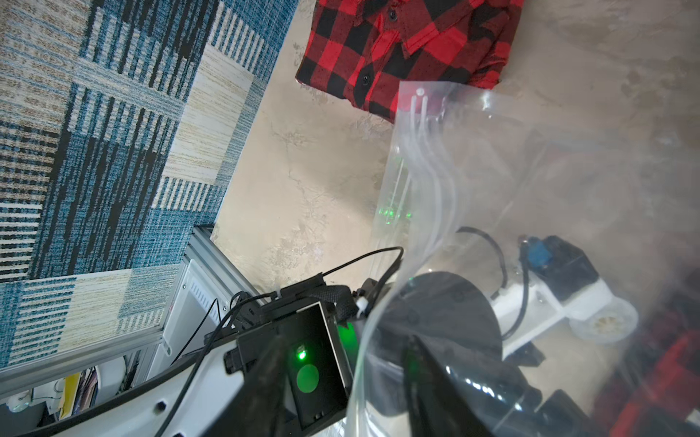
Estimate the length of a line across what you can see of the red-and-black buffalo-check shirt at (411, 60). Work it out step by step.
Actual span ≈ 29.8 cm
Opposite edges: (302, 60), (506, 60)
Span in the image = 506 − 302 = 204 px
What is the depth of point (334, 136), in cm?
42.8
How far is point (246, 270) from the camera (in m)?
0.52
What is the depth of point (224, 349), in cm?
13.6
